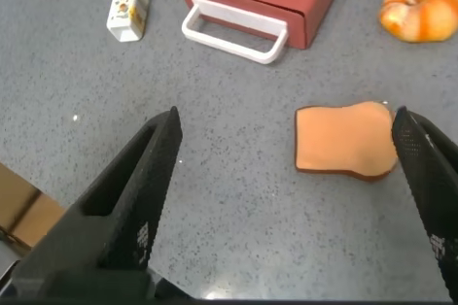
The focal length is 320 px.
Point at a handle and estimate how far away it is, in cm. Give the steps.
Position in the image: (232, 15)
Edge pixels: (228, 52), (242, 9)
Size in the image = sqrt((242 - 228)^2 + (52 - 9)^2) = 45 px
True size ≈ 6.1 cm
Depth = focal length * true size / size in the image = 320 * 6.1 / 45 = 43.4 cm
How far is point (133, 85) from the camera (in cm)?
48.1
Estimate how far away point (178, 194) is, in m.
0.406
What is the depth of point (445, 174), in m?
0.091
